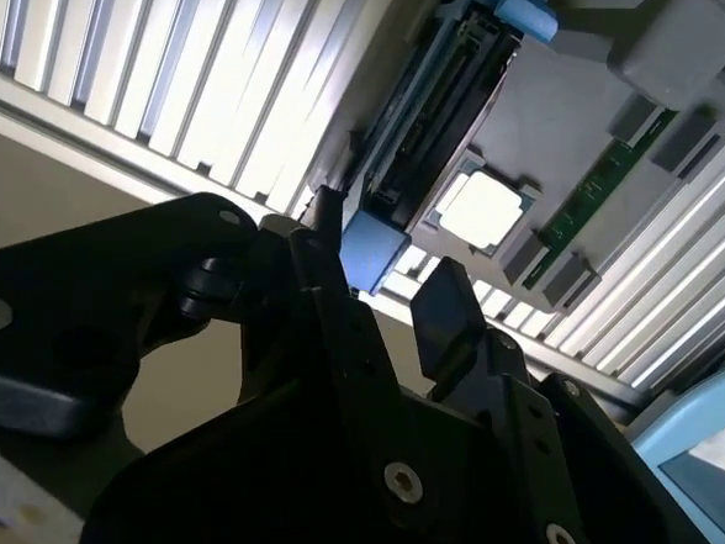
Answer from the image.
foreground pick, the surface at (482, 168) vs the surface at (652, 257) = the surface at (482, 168)
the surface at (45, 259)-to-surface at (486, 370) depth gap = 3.1 cm
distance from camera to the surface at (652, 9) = 14.7 cm
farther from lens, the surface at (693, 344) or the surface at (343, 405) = the surface at (693, 344)
